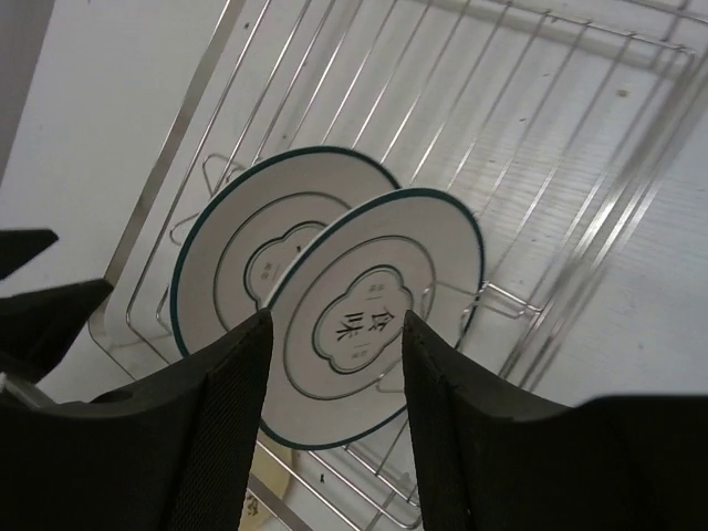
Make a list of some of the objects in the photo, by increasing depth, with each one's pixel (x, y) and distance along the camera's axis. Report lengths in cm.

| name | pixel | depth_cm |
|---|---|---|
| white plate | [339, 309] | 23.6 |
| white plate | [235, 252] | 25.7 |
| metal wire dish rack | [555, 123] | 32.2 |

